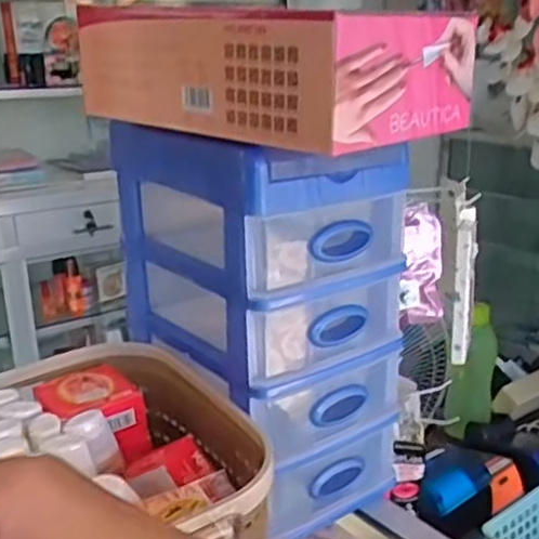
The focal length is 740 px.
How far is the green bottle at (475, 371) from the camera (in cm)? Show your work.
Endpoints: (476, 302), (461, 438)
Actual span ~ 20.0 cm
Span in the image = sqrt((476 - 461)**2 + (438 - 302)**2) = 137 px
Depth = focal length * actual span / span in the image = 740 * 20.0 / 137 = 108.0 cm
